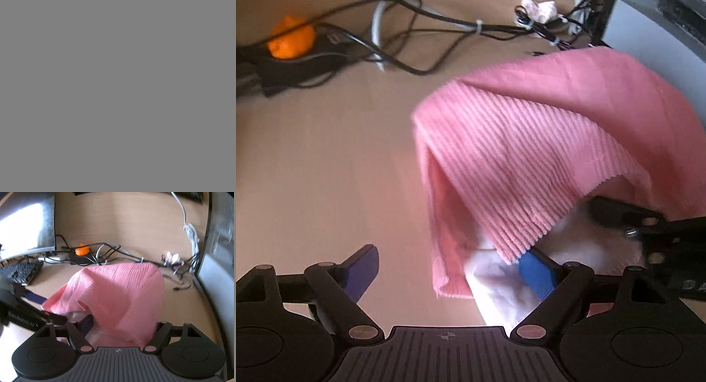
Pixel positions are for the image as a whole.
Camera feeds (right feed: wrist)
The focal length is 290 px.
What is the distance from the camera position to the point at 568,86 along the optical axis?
0.591 feet

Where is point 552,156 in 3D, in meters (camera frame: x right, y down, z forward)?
(0.046, -0.019, 0.156)

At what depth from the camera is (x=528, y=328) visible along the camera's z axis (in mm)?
65

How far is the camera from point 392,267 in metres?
0.18

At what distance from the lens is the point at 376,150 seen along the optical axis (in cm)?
23.4

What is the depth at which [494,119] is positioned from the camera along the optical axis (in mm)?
160

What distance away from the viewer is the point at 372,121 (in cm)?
25.2

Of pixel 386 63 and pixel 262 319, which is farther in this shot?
pixel 386 63

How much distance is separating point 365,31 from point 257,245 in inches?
11.41

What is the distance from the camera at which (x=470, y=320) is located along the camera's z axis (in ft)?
0.56

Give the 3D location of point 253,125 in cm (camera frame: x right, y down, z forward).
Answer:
(-22.6, -6.8, 22.9)

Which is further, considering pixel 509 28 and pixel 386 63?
pixel 509 28

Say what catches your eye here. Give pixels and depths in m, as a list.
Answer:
- tan wooden worktop (294, 164): 0.211 m

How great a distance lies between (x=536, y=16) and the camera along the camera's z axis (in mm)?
376

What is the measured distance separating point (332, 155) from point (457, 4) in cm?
28.3

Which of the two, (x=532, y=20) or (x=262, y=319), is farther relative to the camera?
(x=532, y=20)

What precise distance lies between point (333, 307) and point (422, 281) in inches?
4.50

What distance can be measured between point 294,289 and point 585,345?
0.290 ft
